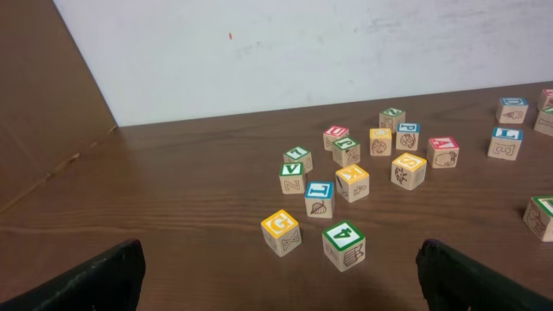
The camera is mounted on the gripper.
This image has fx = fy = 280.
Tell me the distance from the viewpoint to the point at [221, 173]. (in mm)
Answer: Close to 447 millimetres.
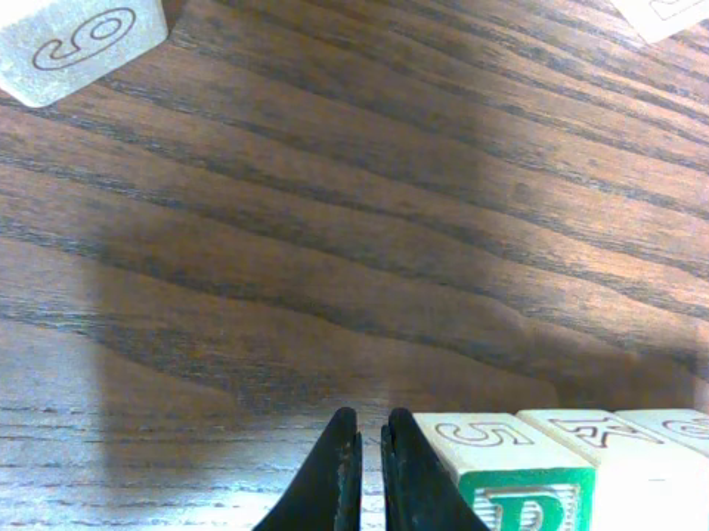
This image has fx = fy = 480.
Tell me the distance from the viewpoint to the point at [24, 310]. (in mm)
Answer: Close to 92 millimetres.
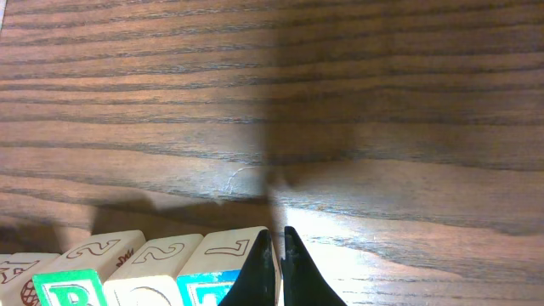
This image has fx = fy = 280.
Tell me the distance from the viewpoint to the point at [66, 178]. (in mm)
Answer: Close to 130 millimetres.
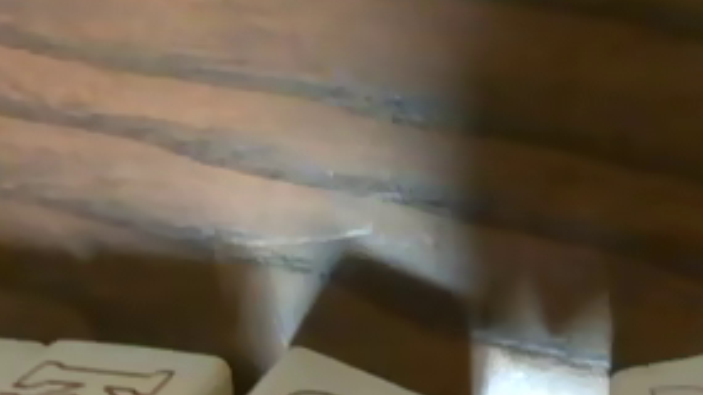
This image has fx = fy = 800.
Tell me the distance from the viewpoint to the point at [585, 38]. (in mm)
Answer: Close to 99 millimetres.
